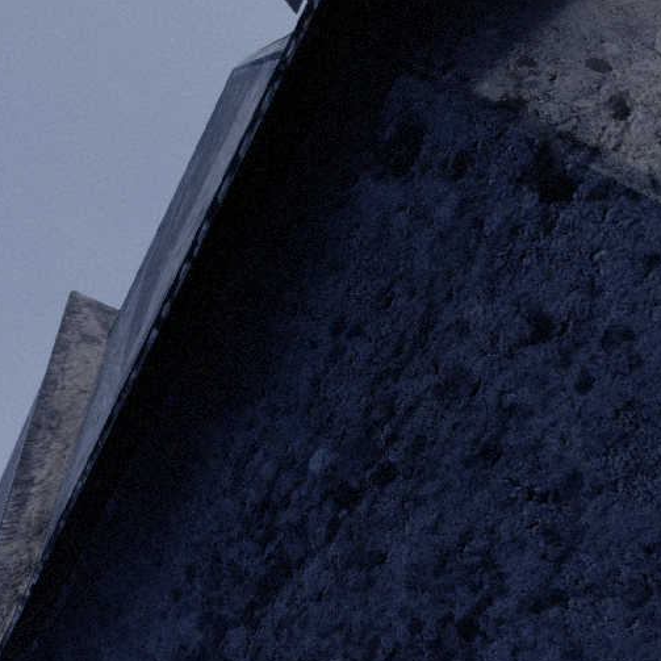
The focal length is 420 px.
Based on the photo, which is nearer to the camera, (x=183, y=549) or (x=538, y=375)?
(x=538, y=375)

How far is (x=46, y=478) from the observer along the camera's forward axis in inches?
229

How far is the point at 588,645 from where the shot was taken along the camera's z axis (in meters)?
2.23

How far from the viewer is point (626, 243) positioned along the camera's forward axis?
202cm

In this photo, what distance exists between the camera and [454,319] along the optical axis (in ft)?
7.92

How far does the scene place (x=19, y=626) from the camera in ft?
12.0

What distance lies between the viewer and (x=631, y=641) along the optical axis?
214 cm

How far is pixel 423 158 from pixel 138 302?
5203 mm

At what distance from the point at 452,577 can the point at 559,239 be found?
6.66 feet

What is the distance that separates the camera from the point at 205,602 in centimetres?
338

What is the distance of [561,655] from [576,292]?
6.40ft

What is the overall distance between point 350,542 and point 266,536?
66cm

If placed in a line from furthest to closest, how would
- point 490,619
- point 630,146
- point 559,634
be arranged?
1. point 490,619
2. point 559,634
3. point 630,146

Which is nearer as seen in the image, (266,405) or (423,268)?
(423,268)

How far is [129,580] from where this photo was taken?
147 inches

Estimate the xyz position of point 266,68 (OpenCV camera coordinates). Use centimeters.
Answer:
(-64, -263, 412)

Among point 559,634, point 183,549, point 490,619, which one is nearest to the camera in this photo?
point 559,634

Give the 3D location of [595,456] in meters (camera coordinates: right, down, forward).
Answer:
(1.38, 0.65, 2.15)

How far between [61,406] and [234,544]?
5.18 meters

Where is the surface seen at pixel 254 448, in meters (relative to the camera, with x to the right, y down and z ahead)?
(-0.54, 0.84, 3.09)

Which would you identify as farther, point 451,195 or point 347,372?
point 347,372

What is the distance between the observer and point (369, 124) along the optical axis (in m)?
2.55

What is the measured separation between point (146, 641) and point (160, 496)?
1.27 metres
